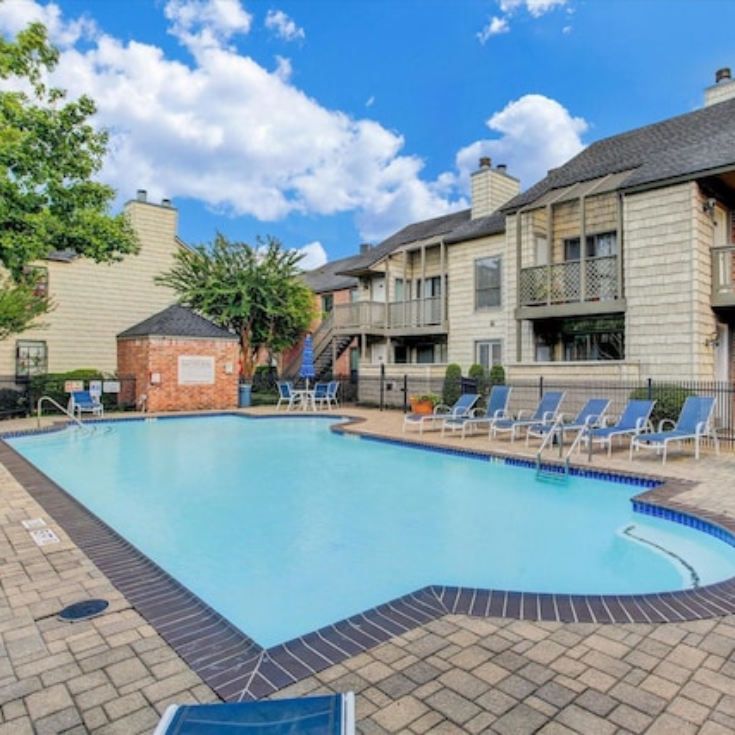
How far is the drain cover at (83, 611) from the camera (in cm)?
339.8
